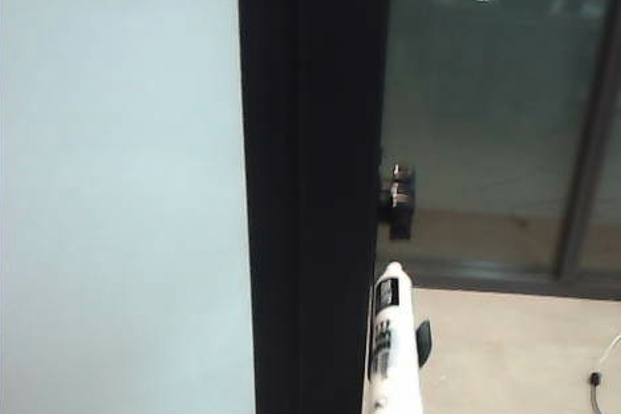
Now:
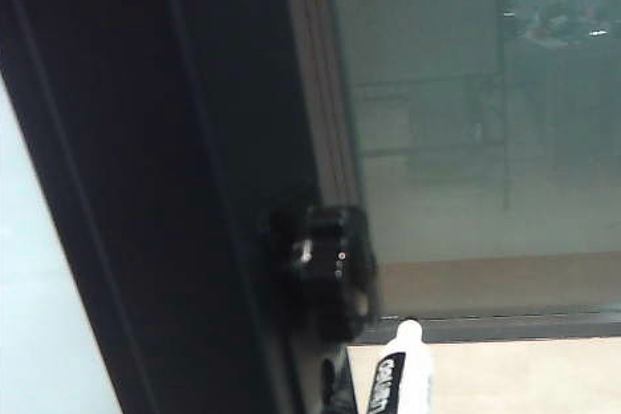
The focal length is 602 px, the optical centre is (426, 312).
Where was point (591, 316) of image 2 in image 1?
[455, 270]
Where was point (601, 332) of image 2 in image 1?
[463, 285]
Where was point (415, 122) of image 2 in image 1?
hidden
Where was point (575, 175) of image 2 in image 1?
[455, 135]
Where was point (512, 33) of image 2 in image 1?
out of view
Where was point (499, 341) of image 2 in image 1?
hidden
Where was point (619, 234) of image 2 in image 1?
[488, 196]
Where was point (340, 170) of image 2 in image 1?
hidden
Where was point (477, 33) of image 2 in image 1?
out of view
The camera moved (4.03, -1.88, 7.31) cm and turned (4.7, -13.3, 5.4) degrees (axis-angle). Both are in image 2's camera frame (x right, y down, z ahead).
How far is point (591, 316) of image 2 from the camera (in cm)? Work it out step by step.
Same point in image 1: (455, 270)
Lens distortion: small
Without the rotation = (455, 270) rotated by (-4.7, 13.3, -5.4) degrees = (597, 310)
Disparity in x = 597 - 591 = 6 px, too small to triangulate
Depth ≈ 182.2 cm
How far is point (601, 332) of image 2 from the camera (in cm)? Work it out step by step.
Same point in image 1: (463, 285)
Lens distortion: small
Without the rotation = (463, 285) rotated by (-4.7, 13.3, -5.4) degrees = (607, 324)
Disparity in y = 324 - 332 = -8 px, too small to triangulate
Depth ≈ 181.4 cm
